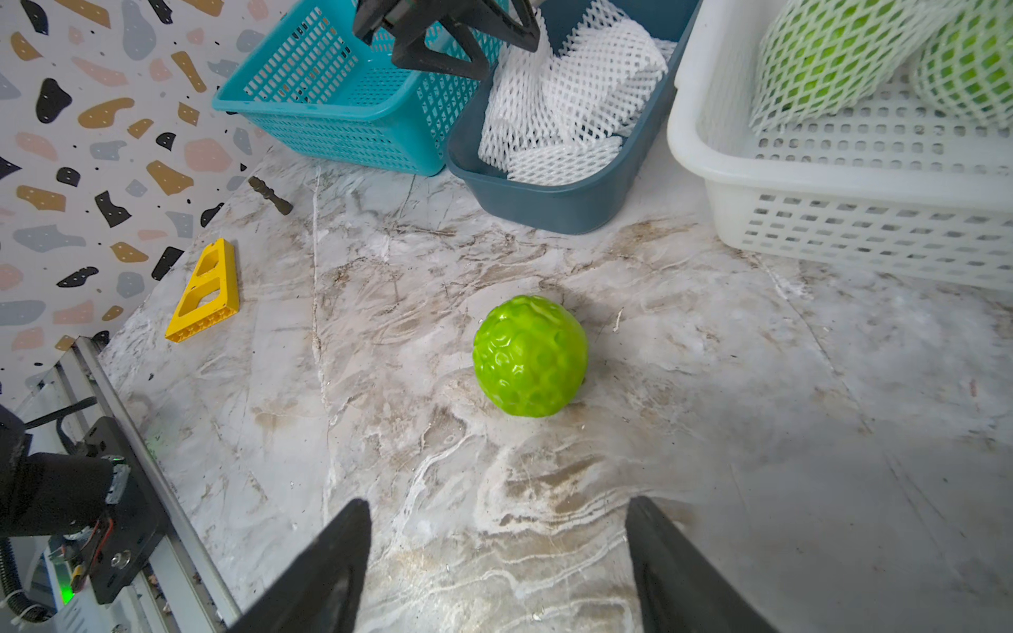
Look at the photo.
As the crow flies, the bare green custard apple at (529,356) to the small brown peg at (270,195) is 43.3 centimetres.
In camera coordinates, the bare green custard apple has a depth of 20.1 centimetres.
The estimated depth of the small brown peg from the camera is 45.4 centimetres.
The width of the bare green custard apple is 7.0 centimetres.
